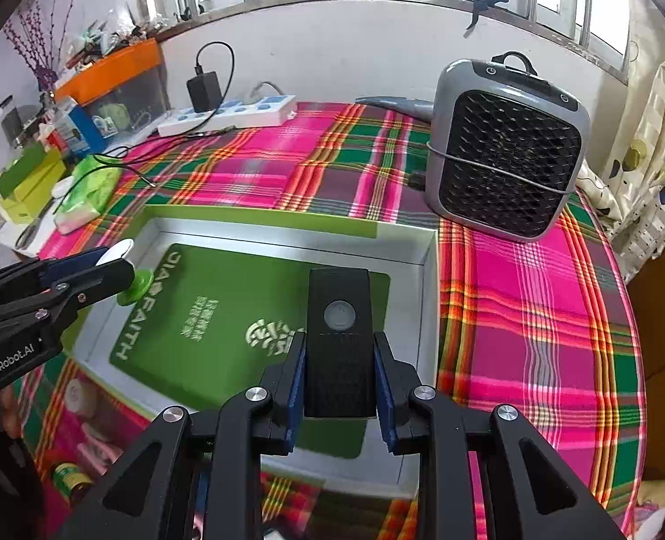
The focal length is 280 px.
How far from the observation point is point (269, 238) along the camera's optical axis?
198mm

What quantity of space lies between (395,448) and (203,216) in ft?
0.65

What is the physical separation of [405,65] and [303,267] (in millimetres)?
466

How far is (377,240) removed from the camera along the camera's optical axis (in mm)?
176

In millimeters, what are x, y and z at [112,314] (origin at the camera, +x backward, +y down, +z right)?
(-173, 36, -182)

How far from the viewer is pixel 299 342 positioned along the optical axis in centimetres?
10.8

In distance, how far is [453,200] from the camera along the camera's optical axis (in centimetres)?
18.6

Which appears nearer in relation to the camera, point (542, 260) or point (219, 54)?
point (542, 260)

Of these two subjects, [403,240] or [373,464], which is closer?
[373,464]

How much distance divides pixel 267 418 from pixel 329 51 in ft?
1.89

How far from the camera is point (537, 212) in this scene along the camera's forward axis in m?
0.16

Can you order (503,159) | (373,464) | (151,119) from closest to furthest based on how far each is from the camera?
(373,464)
(503,159)
(151,119)

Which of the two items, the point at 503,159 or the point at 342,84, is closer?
the point at 503,159

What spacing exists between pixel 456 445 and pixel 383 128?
358 millimetres

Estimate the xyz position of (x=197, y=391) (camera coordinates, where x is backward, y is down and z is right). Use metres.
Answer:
(-0.140, 0.072, -0.081)

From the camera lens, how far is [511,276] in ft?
0.58

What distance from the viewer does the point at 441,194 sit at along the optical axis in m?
0.19

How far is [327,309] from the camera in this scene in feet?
0.37

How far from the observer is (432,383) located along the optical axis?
107 millimetres

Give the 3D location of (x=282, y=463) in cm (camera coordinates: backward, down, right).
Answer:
(-11.5, 10.0, -2.6)

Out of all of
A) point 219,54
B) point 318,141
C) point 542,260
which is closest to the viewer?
point 542,260

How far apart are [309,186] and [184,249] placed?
0.12 metres

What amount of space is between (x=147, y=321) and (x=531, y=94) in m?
0.30
